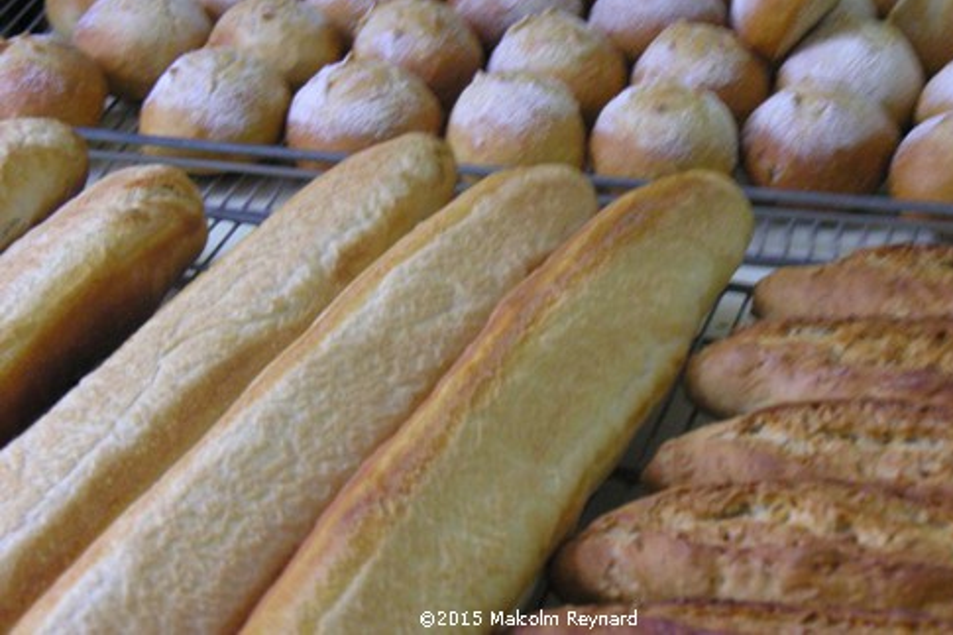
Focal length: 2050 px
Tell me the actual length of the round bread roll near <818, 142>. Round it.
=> around 9 cm
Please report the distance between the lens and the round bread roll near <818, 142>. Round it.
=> around 122 cm
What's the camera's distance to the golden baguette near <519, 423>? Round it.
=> around 95 cm
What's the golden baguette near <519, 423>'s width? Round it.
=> around 9 cm
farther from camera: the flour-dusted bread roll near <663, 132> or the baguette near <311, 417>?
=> the flour-dusted bread roll
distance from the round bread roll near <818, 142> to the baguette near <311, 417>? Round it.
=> around 41 cm
